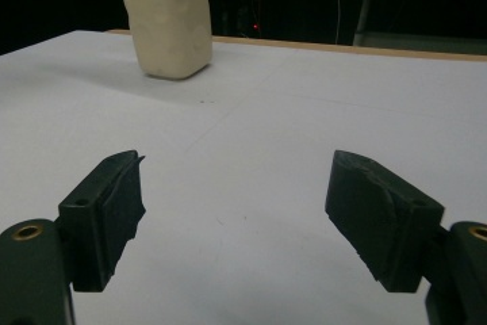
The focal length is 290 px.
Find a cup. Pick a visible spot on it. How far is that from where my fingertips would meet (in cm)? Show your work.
Where the fingertips would meet: at (233, 185), depth ≈ 11.2 cm
Cup: at (169, 35), depth ≈ 32.7 cm
Ahead = object depth - fingertip depth = 32.7 - 11.2 = 21.5 cm
Right of the fingertips ≈ -5.4 cm
Down from the fingertips ≈ -15.0 cm
Straight-line distance = sqrt(ahead^2 + right^2 + down^2) = sqrt(21.5^2 + (-5.4)^2 + (-15.0)^2) = 26.8 cm
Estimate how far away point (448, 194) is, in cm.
18.4
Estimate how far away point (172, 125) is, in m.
0.279
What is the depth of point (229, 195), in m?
0.199
